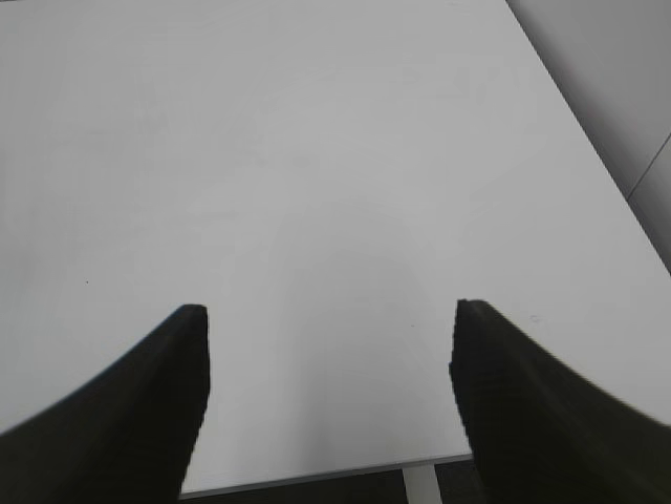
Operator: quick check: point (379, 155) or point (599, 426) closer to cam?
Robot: That's point (599, 426).
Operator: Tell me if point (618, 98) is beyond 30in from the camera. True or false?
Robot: false
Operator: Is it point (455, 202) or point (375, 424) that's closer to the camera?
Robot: That's point (375, 424).
